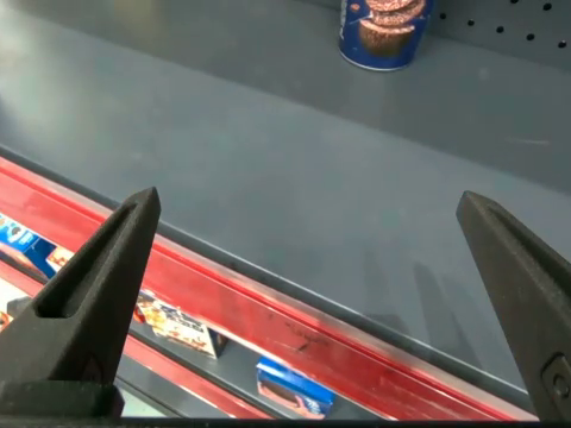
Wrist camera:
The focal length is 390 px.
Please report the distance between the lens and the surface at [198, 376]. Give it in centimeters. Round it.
Roughly 58 cm.

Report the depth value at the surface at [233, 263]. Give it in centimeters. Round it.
It's about 24 cm away.

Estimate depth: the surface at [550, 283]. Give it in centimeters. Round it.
It's 9 cm away.

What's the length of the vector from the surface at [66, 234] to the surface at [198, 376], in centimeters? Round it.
My estimate is 38 cm.

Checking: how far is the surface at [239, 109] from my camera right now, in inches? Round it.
13 in.

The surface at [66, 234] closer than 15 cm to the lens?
no

